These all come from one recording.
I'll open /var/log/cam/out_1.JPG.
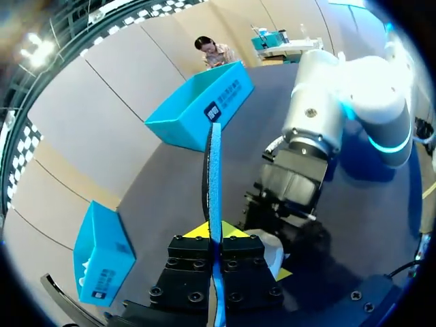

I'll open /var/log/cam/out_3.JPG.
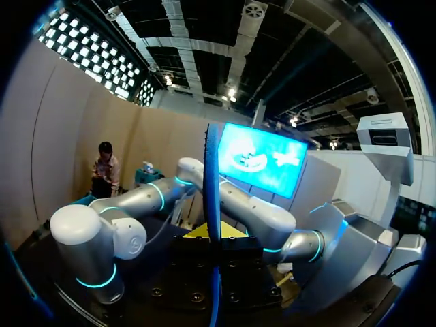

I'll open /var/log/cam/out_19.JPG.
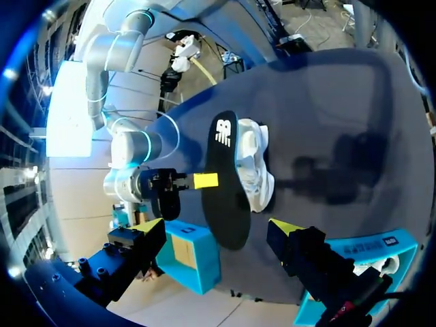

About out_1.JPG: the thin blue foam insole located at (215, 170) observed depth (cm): 8.9
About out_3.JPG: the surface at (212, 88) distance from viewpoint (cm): 662.0
